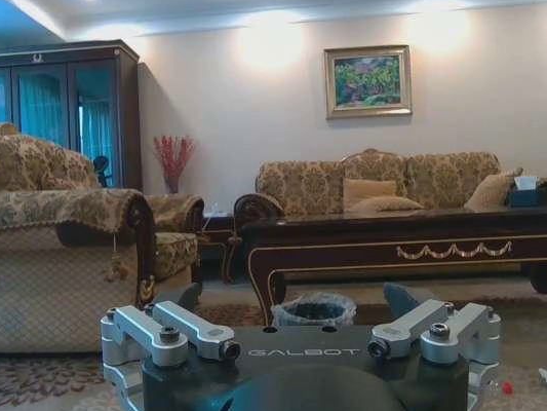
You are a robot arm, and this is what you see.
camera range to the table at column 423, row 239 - 1.6 m
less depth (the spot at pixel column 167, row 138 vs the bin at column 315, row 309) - the bin at column 315, row 309
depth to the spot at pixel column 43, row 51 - 3.5 m
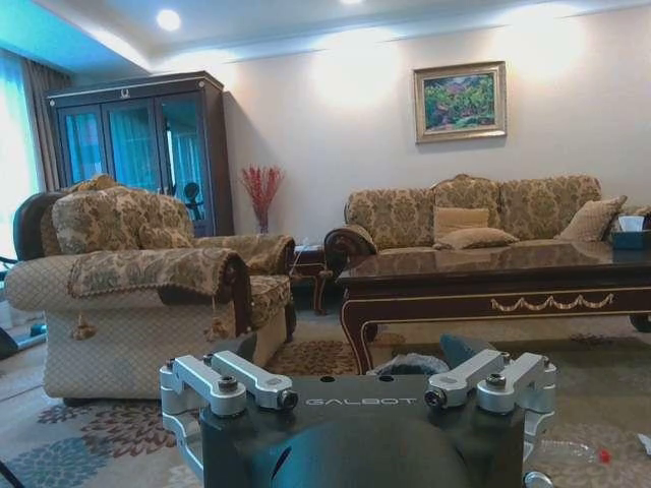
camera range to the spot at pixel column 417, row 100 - 3.6 m
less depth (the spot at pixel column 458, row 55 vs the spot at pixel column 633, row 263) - the spot at pixel column 633, row 263
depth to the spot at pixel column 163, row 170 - 3.5 m
